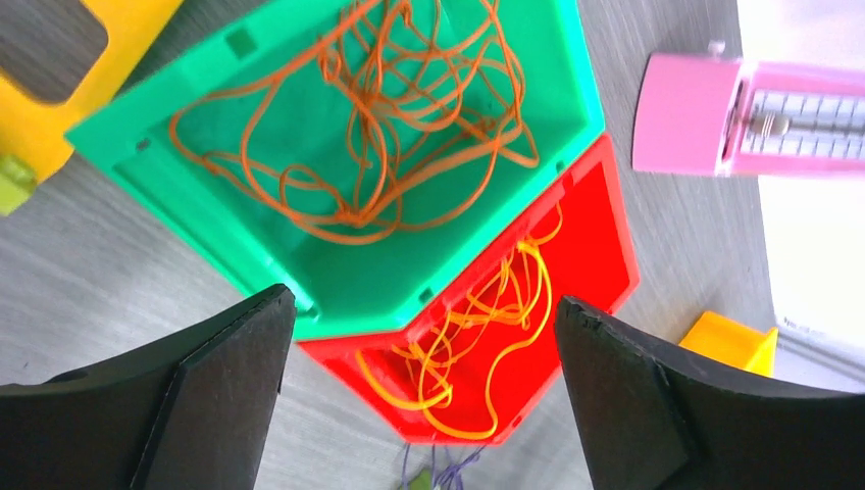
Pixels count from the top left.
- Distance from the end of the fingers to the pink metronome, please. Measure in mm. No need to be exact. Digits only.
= 299
